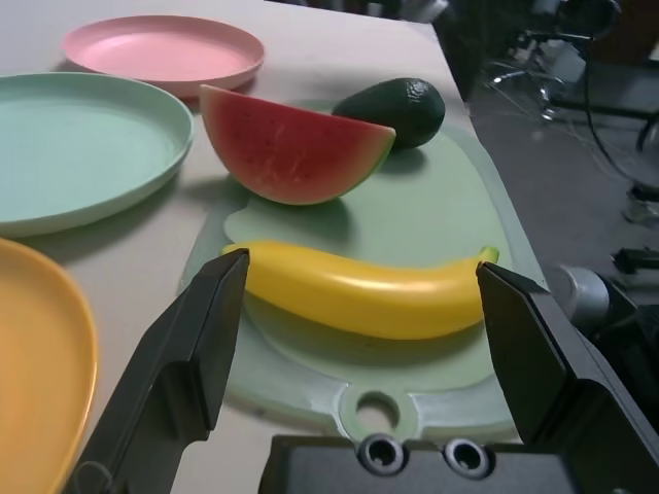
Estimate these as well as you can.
(1) For a two-finger grasp, how wide is the watermelon wedge? A rough figure will do.
Solution: 2 in
(2) What's the z-distance of the yellow-orange plate at (48, 345) from the camera? A rough figure will do.
Solution: 7 in
(3) Distance from camera: which is greater, the banana or the pink plate at (177, 54)?
Solution: the pink plate
(4) Let me know the length of the watermelon wedge. A rough figure will do.
Solution: 4 in
